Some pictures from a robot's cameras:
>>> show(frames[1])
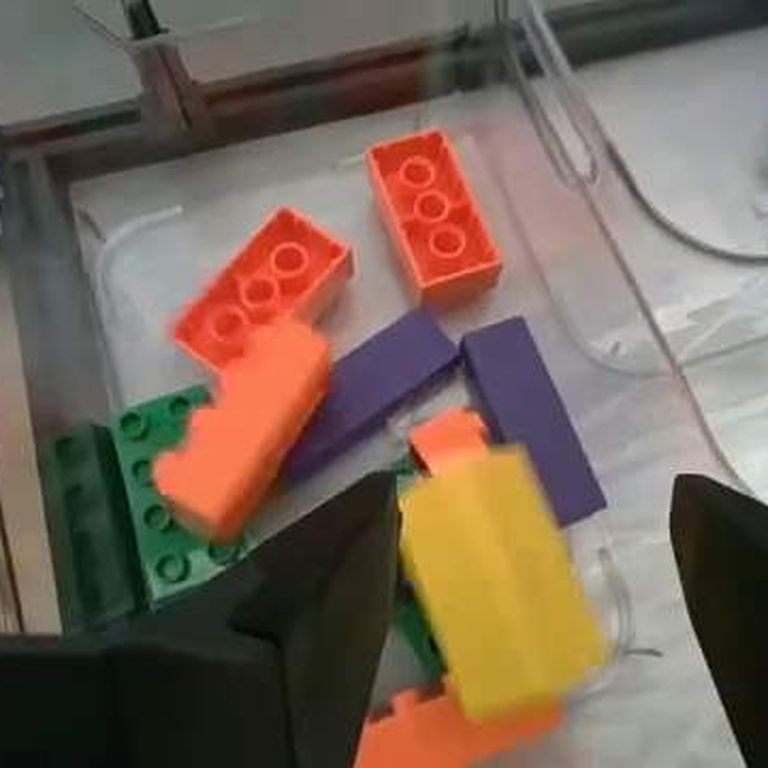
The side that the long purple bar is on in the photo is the right.
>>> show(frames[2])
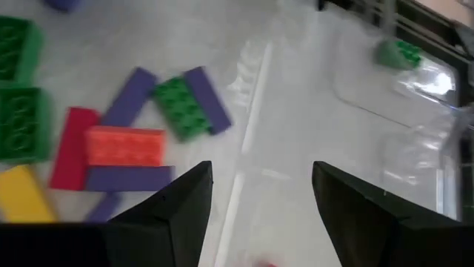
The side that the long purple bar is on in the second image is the left.
